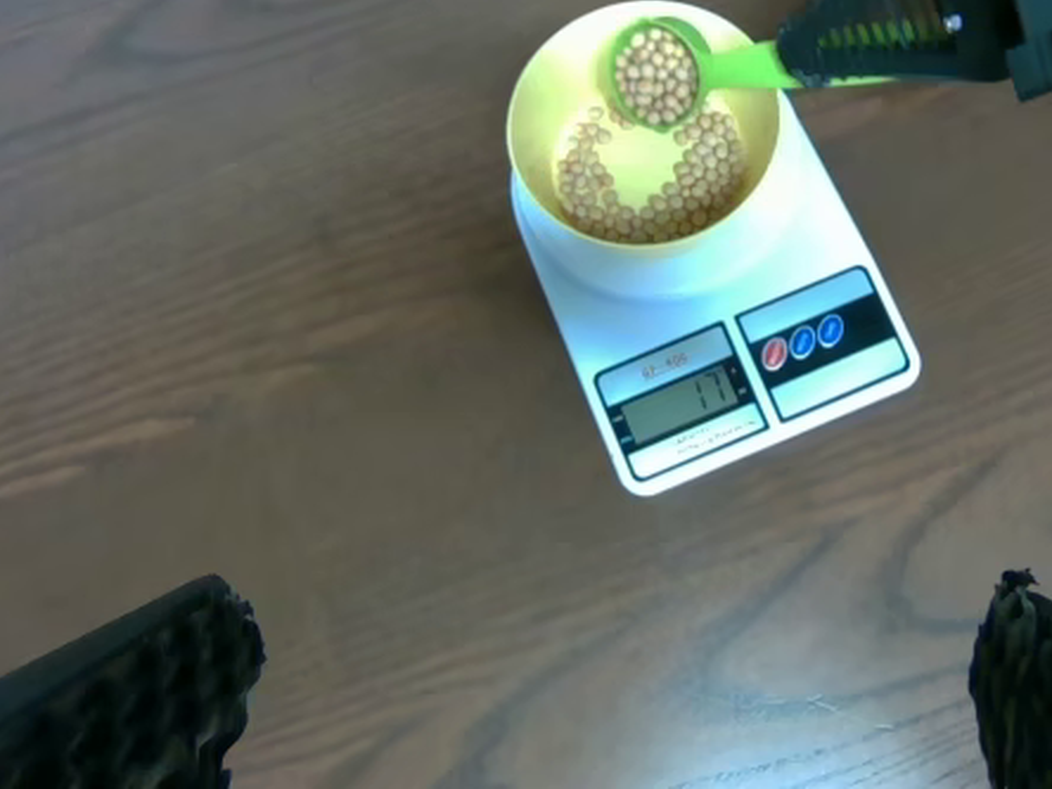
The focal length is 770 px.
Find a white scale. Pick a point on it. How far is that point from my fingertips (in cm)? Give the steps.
Where the fingertips would meet: pixel (614, 634), depth ≈ 9.5 cm
White scale: pixel (723, 363), depth ≈ 36.4 cm
Ahead = object depth - fingertip depth = 36.4 - 9.5 = 26.9 cm
Right of the fingertips ≈ 4.9 cm
Down from the fingertips ≈ -3.3 cm
Distance = √(ahead² + right² + down²) = √(26.9² + 4.9² + (-3.3)²) = 27.5 cm
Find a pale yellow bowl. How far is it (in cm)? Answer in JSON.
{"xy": [555, 98], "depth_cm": 36.3}
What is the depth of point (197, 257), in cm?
42.7
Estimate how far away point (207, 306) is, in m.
0.418
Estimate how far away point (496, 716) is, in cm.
35.2
